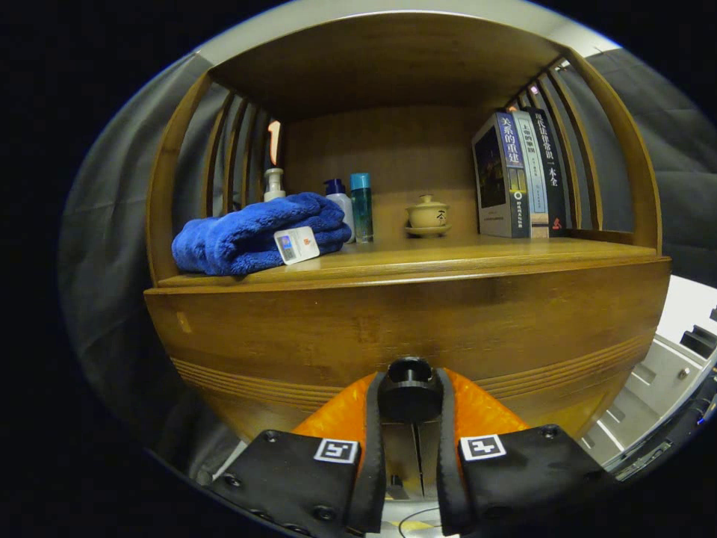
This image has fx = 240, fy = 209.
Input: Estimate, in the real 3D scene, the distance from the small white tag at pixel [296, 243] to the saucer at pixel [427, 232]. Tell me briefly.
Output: I get 270 millimeters.
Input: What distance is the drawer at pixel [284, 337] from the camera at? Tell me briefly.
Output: It's roughly 172 millimeters from the lens.
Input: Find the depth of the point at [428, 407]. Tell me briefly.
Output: Looks like 106 millimeters.
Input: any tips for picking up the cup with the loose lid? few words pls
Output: Grip gently, keep it level
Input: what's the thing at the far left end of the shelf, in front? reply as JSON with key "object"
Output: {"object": "folded blue towel"}
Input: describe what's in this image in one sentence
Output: A gripper faces a wooden shelf holding a folded blue towel, some bottles, a lidded cup on a saucer and a few upright books.
